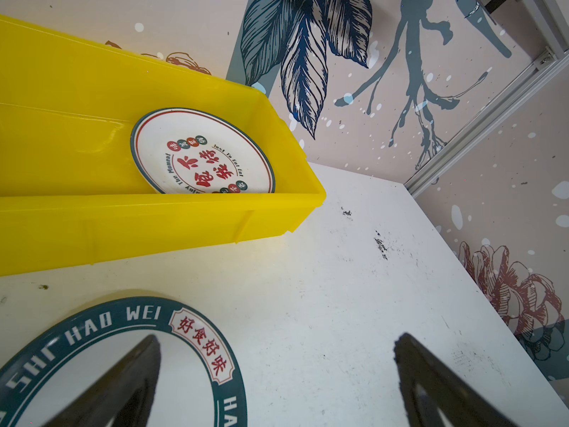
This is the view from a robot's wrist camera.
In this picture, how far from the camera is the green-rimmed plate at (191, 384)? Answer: Around 0.211 m.
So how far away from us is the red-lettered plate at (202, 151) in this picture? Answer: Around 0.356 m.
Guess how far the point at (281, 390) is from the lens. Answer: Around 0.248 m.
